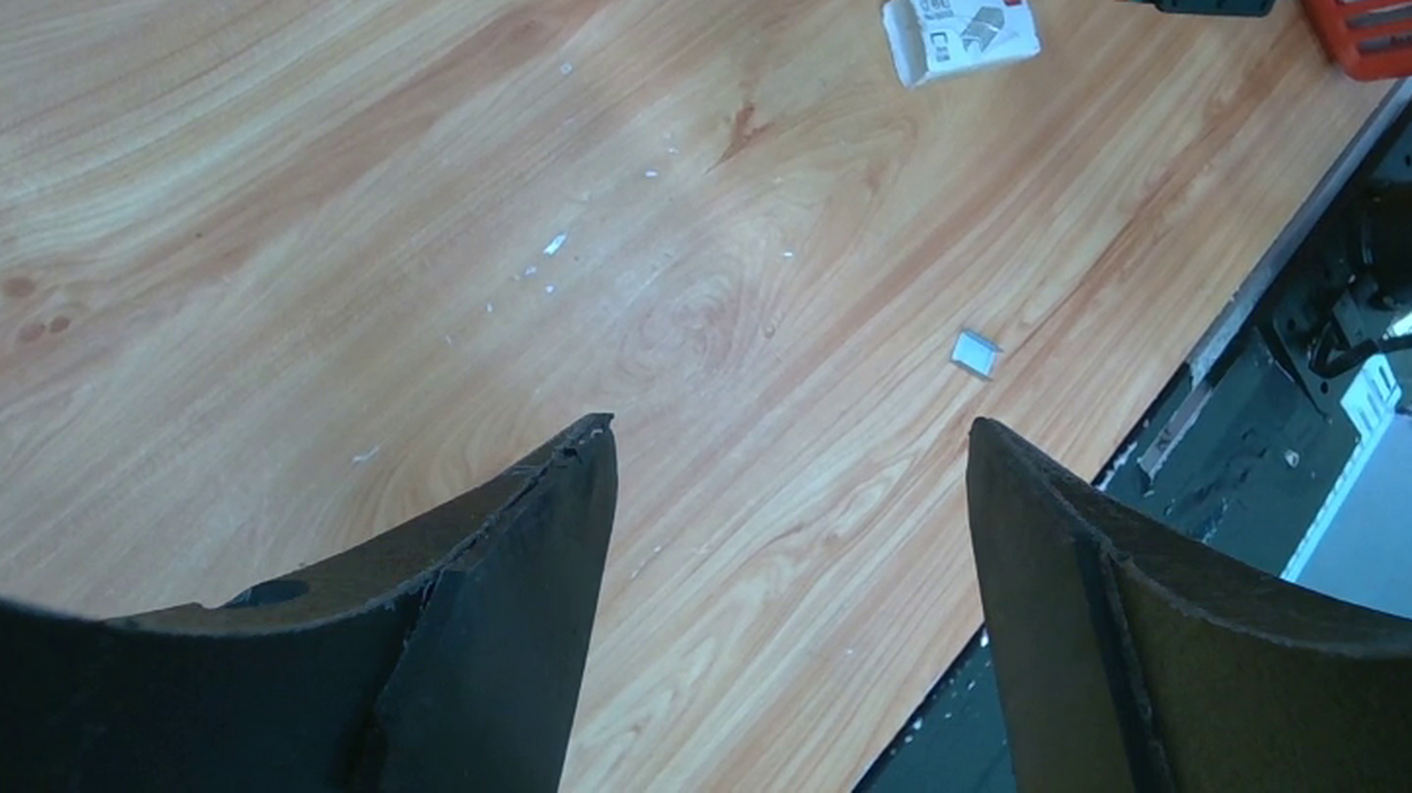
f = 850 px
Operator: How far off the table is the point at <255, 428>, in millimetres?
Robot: 0
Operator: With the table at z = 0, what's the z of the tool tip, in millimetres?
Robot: 124
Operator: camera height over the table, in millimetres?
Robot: 258
